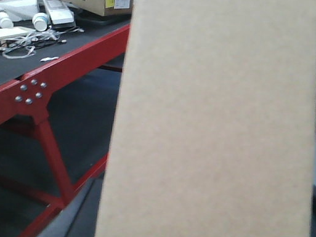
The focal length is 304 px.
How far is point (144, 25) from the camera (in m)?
0.08
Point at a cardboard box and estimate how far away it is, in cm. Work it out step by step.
Location: (222, 118)
Opposite edges: (115, 118), (315, 130)
Size in pixels = √((315 − 115)² + (130 − 118)²) = 200 px
True size ≈ 5.0 cm
Distance = focal length × true size ÷ size in pixels = 304 × 5.0 ÷ 200 = 7.6 cm
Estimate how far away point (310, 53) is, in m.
0.08
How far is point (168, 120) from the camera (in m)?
0.07
